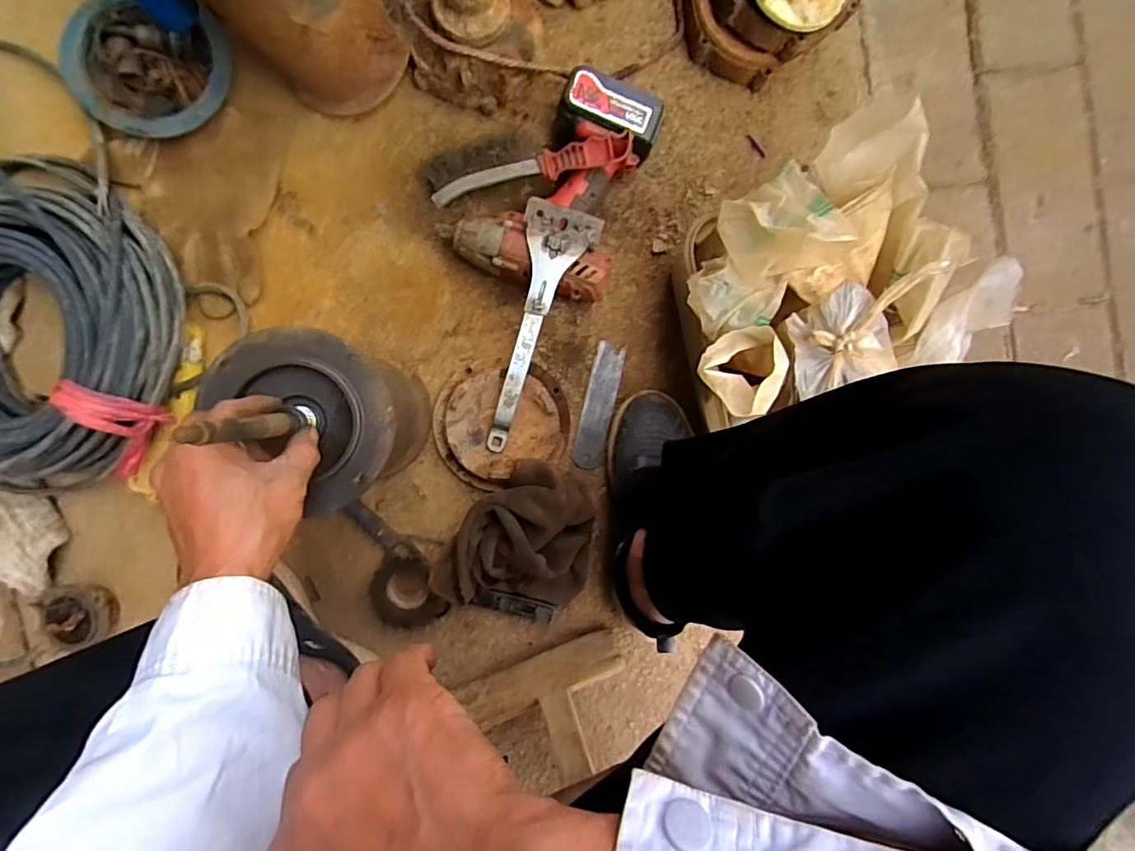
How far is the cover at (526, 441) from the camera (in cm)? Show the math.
Edge pixels: (432, 427), (571, 427)
True size ≈ 15.9 cm
Size in the image = 571 - 432 = 139 px
Focal length ≈ 550 px
Depth = focal length × true size / size in the image = 550 × 15.9 / 139 = 62.9 cm
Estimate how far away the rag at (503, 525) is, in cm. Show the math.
Edge pixels: (431, 568), (588, 568)
True size ≈ 17.8 cm
Size in the image = 588 - 431 = 157 px
Depth = focal length × true size / size in the image = 550 × 17.8 / 157 = 62.4 cm
